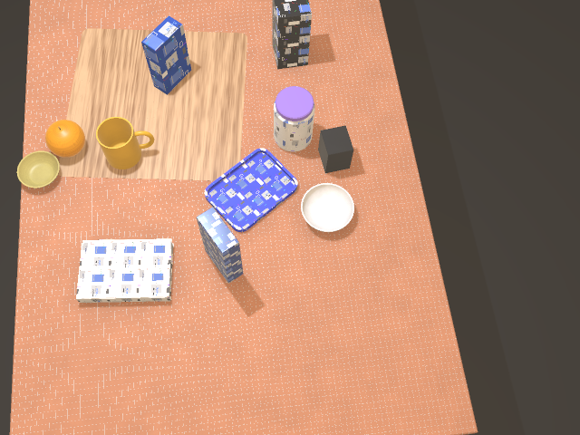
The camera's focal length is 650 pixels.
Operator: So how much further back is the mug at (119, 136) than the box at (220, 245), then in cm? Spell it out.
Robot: Twenty-seven centimetres.
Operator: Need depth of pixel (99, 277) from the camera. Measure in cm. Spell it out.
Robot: One hundred thirty-one centimetres.
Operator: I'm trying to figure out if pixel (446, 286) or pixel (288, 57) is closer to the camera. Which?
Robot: Pixel (288, 57).
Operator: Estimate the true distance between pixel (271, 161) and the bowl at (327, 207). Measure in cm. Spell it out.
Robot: Seventeen centimetres.
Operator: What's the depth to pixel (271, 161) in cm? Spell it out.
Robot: One hundred forty-five centimetres.
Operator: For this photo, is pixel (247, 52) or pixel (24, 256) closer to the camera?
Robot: Pixel (24, 256).
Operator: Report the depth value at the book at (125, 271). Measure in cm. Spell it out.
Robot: One hundred thirty-one centimetres.
